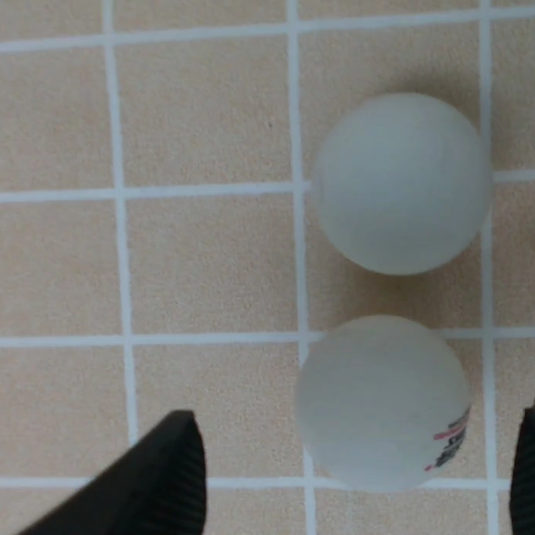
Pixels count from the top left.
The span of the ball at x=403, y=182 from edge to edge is four centimetres.
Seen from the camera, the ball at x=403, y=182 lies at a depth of fourteen centimetres.
